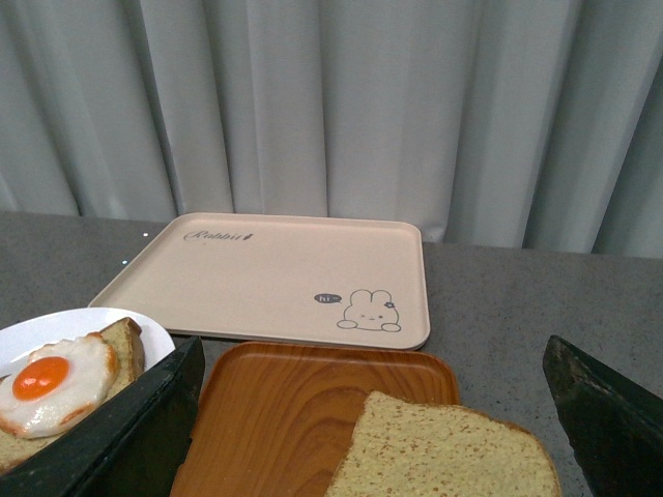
The distance between the lens and the spot at (x=419, y=72) is 0.494 m.
The distance between the lens and the spot at (x=517, y=274) is 0.522 m.
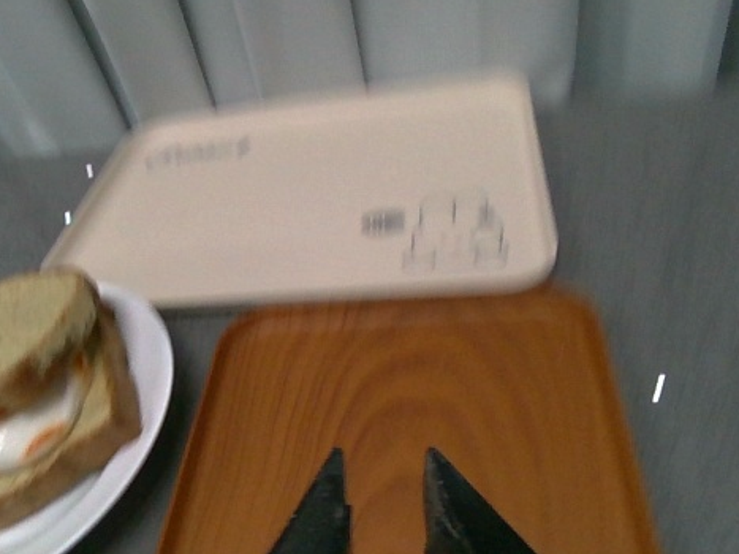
The distance between the lens and the spot at (x=522, y=10) is 0.520 m.
The distance between the lens and the spot at (x=469, y=35) is 0.542 m.
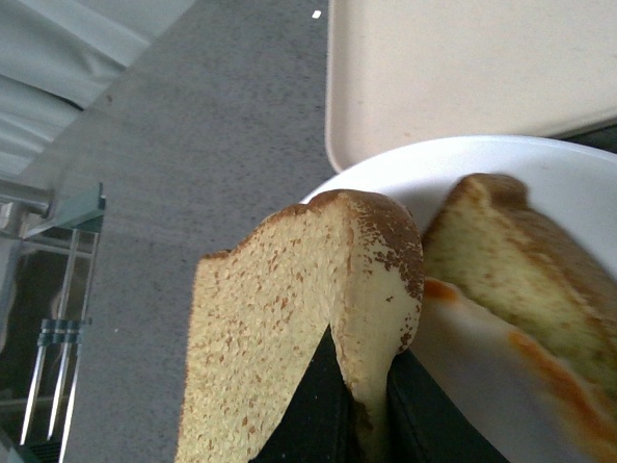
The distance between the lens and the spot at (x=104, y=377) is 0.422 m.
The distance between the lens and the spot at (x=409, y=1) is 0.203 m.
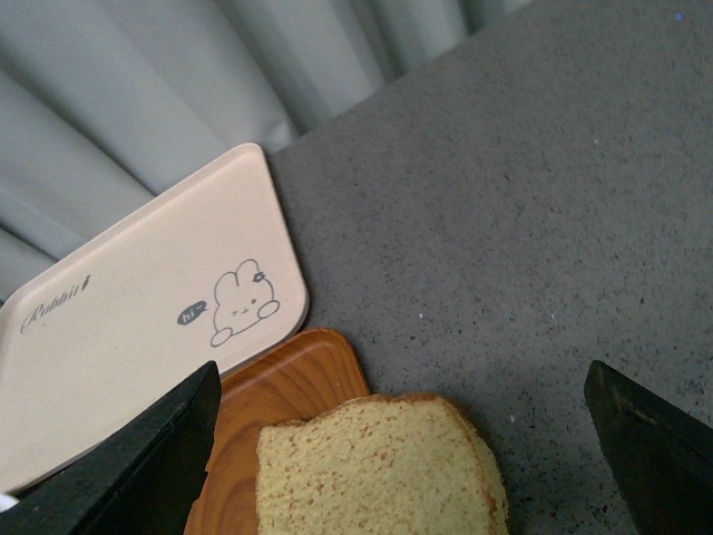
The distance between the lens and the spot at (x=303, y=389) is 0.303 m.
The distance between the lens and the spot at (x=65, y=96) is 0.401 m.
